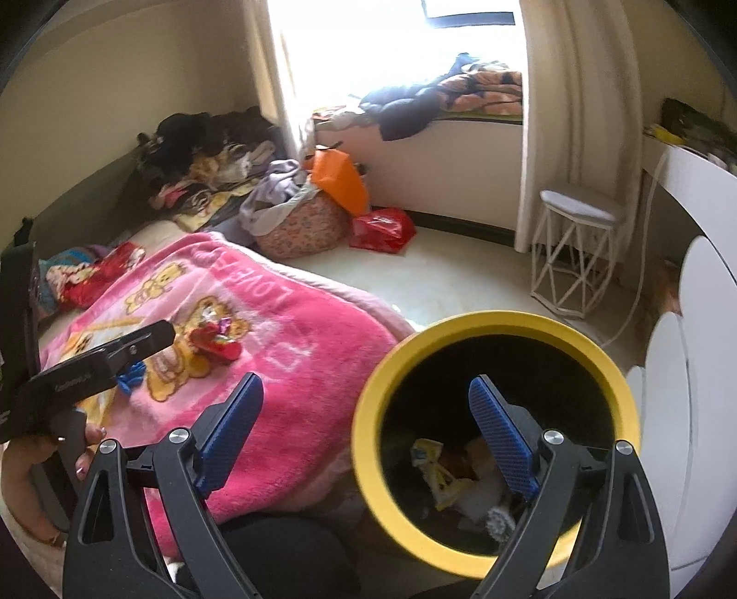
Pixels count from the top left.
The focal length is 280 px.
> Could you work out the distance between the yellow-rimmed bin at <363, 443> and pixel <433, 349>?
roughly 13 cm
> Which is farther out, pixel <175, 98> or the yellow-rimmed bin at <363, 443>?
That would be pixel <175, 98>.
> Camera distance of pixel <295, 72>?
It's about 136 cm away.
> How far does the camera sit from pixel <444, 174>?
Approximately 135 cm.
> For pixel <268, 210> and pixel <433, 349>, whose distance to the camera is larger?
I think pixel <268, 210>.
